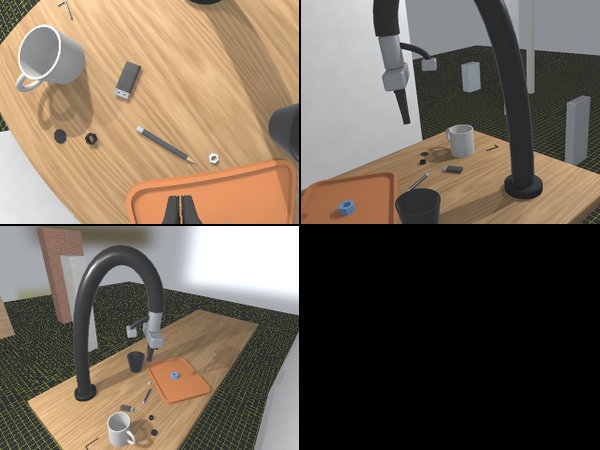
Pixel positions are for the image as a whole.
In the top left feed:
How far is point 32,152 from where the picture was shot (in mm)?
322

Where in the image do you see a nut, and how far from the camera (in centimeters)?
(87, 138), 30.3 centimeters

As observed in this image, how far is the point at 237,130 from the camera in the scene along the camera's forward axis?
0.29m

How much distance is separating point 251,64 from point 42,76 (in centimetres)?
29.2

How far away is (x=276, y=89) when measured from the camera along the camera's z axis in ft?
0.91

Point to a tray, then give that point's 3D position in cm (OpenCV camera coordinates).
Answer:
(218, 202), at (10.5, 14.5, 29.2)

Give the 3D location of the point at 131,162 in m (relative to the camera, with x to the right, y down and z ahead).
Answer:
(-0.028, 0.076, 0.304)

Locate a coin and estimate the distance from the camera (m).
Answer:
(60, 136), 0.312 m

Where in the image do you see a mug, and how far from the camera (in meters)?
(44, 55), 0.294 meters

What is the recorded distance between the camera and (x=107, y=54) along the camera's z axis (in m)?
0.30

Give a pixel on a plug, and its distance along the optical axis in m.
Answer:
(127, 80), 0.289 m

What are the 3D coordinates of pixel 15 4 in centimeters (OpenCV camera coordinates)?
(-87.8, -65.3, 99.8)

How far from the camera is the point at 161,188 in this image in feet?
0.98

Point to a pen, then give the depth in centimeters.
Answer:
(164, 143), 29.0 centimeters

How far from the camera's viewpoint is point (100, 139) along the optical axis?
0.31m

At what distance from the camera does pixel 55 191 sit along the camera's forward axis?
12.65 inches

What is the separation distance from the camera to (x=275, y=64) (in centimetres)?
27.5
